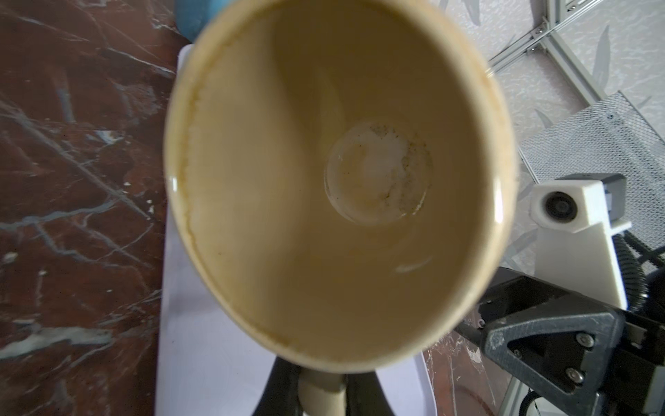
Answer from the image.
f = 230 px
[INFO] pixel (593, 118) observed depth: 53.6 cm
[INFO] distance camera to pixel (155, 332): 13.4 cm
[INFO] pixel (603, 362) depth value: 13.6 cm
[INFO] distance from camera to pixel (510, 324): 13.5 cm
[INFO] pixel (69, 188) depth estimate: 13.2 cm
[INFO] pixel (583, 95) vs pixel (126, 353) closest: Pixel (126, 353)
